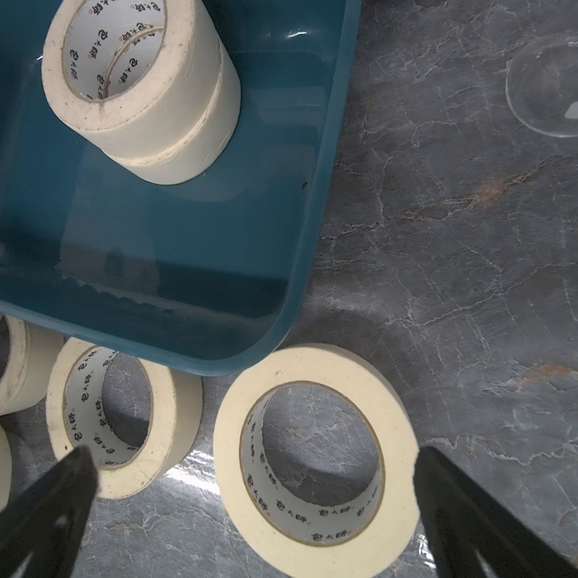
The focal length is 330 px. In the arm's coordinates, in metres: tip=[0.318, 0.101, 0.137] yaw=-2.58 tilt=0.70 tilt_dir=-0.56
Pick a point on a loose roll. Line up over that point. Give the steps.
Loose roll: pixel (312, 365)
Spot straight below the gripper: (318, 394)
Error right in the picture ≈ 0.003 m
Error up in the picture ≈ 0.019 m
Picture right, in the arm's axes = (cos(yaw), sin(yaw)) = (cos(-2.58), sin(-2.58)) = (-0.846, -0.533)
Picture up, in the arm's axes = (-sin(yaw), cos(yaw)) = (0.533, -0.846)
Move = error right · picture right + error up · picture up = 0.003 · (-0.846, -0.533) + 0.019 · (0.533, -0.846) = (0.008, -0.018) m
Target = tip + move = (0.318, 0.101) + (0.008, -0.018) = (0.326, 0.083) m
Distance to move = √(0.008² + (-0.018)²) = 0.01970 m
Lined up to begin with (within 0.02 m)? 0.01970 < 0.02, so yes
